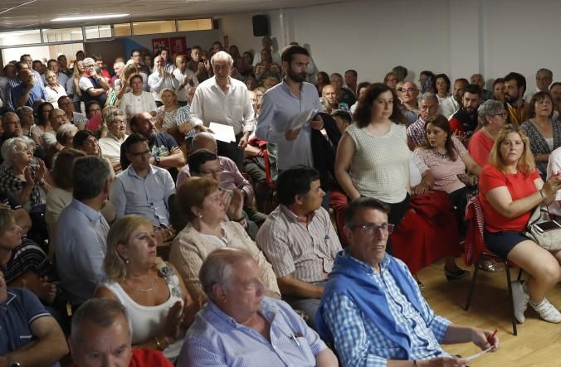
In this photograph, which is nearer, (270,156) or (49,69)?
(270,156)

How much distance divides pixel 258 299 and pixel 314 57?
36.1 ft

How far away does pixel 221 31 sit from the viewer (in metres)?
15.9

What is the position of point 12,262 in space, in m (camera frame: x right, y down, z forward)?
(-1.22, 0.36, 3.04)

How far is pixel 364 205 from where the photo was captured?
2.62 metres

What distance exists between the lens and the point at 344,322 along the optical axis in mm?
2414

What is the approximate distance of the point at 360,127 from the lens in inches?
176

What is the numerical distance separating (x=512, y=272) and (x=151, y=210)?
268cm

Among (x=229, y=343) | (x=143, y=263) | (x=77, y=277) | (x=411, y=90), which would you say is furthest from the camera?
(x=411, y=90)

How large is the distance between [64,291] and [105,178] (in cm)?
59

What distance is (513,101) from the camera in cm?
758

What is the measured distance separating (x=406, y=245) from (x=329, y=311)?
229cm

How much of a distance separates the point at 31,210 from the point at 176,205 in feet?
4.21

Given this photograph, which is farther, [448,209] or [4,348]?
[448,209]

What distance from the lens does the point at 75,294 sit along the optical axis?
3226 millimetres

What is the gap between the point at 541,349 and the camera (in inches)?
151

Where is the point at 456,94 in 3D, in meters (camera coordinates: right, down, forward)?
(2.08, -1.05, 8.16)

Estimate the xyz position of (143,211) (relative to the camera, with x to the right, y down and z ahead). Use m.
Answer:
(-0.91, 0.19, 4.47)

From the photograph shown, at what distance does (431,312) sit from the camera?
275 centimetres

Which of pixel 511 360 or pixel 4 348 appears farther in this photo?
pixel 511 360

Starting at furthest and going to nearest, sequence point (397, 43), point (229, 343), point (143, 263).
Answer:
point (397, 43) → point (143, 263) → point (229, 343)

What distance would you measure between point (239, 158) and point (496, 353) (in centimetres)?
288

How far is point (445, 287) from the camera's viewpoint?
4829mm
